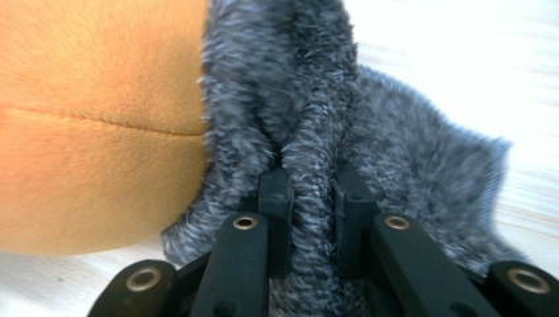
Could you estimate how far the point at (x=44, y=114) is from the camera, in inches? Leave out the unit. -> 3.5
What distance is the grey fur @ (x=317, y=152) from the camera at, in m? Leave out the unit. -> 0.083
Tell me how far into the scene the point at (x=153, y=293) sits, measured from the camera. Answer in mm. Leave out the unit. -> 52
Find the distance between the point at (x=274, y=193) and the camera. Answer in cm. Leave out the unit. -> 7.4
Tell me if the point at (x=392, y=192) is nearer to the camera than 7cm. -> no
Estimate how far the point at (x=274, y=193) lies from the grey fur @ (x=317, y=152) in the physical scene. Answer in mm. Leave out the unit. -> 18
